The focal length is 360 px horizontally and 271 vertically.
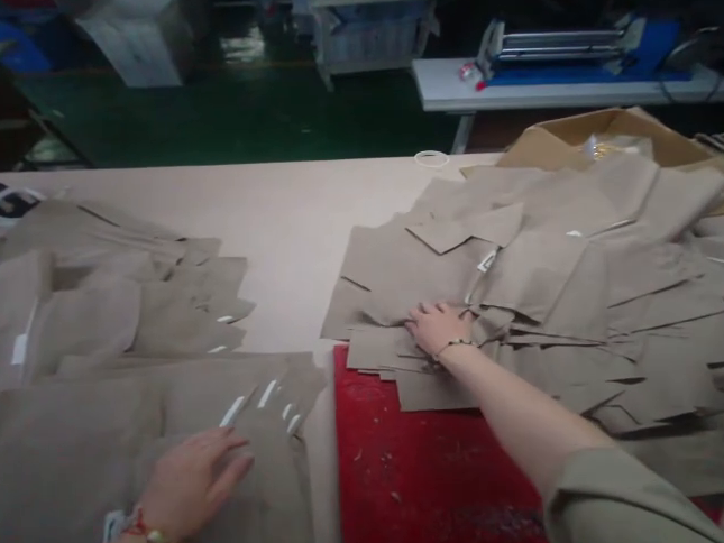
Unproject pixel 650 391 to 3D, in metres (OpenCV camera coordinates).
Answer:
(0.402, 0.225, 0.513)

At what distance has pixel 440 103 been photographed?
1.398m

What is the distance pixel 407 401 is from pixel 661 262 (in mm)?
517

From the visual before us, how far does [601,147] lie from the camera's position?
863mm

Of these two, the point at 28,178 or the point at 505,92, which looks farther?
the point at 505,92

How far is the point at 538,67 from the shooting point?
4.649 feet

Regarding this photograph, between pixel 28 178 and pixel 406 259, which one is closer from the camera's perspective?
pixel 406 259

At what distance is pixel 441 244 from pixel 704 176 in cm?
47.2

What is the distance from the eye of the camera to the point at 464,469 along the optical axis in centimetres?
47.0

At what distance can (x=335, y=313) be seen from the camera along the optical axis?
654 millimetres

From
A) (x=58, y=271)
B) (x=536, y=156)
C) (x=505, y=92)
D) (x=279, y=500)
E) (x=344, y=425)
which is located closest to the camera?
(x=279, y=500)

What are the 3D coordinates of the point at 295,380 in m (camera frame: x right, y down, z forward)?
(-0.107, 0.234, 0.564)

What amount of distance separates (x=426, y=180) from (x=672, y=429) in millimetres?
780

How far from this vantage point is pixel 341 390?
0.546m

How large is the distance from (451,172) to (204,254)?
0.671 metres

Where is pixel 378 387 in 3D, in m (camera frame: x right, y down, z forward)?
(0.024, 0.237, 0.543)

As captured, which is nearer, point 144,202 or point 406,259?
point 406,259

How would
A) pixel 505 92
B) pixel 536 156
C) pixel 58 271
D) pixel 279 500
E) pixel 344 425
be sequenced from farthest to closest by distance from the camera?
pixel 505 92 > pixel 536 156 > pixel 58 271 > pixel 344 425 > pixel 279 500

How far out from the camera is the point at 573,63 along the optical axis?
140.0cm

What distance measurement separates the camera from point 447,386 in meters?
0.537

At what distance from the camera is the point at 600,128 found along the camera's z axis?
881mm

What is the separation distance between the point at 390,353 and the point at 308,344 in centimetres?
14.5

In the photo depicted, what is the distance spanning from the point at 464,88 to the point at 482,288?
1.291m
